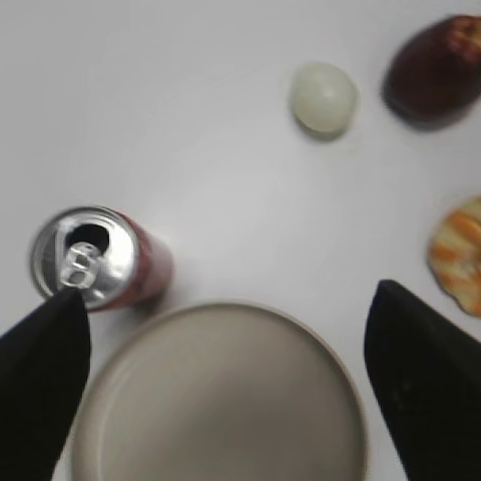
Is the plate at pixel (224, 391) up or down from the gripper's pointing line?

down

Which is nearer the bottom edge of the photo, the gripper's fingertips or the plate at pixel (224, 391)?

the plate at pixel (224, 391)

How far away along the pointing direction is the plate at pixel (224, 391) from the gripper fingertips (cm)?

17.7 cm

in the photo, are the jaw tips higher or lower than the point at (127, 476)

higher

